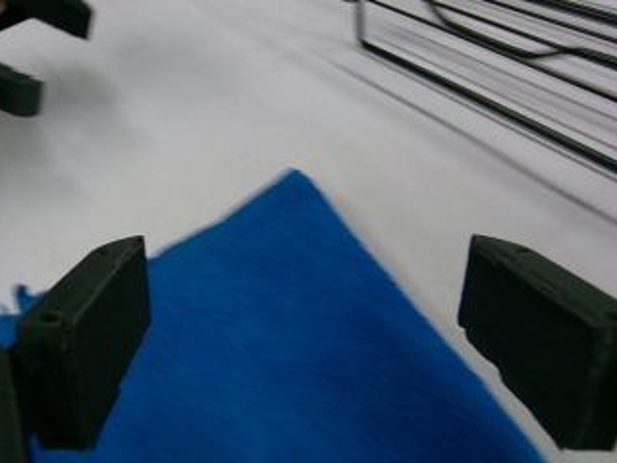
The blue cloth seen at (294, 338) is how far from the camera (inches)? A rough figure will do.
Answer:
6 in
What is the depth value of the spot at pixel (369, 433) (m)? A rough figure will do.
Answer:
0.14 m
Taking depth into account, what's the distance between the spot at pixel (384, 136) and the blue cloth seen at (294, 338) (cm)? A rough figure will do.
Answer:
13 cm
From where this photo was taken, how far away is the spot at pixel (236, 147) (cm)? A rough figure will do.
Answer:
24 cm
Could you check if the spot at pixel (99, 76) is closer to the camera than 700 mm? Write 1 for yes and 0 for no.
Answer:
1
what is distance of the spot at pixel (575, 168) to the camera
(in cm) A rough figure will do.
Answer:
21 cm
